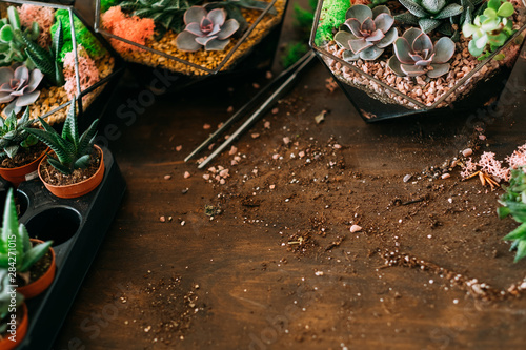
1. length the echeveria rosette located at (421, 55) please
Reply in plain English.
The span of the echeveria rosette located at (421, 55) along its longest direction is 5.9 centimeters.
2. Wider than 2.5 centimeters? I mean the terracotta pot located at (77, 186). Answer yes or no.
yes
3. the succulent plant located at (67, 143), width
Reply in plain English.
Side to side, the width of the succulent plant located at (67, 143) is about 6.2 centimeters.
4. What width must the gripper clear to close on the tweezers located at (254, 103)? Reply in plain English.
A grasp on the tweezers located at (254, 103) requires a jaw opening of about 2.2 centimeters.
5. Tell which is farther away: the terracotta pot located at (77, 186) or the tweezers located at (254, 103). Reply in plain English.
Between the terracotta pot located at (77, 186) and the tweezers located at (254, 103), the more distant from the lens is the tweezers.
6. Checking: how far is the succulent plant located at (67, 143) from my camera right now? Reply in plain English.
From the viewpoint of this photo, the succulent plant located at (67, 143) is 68.2 centimeters away.
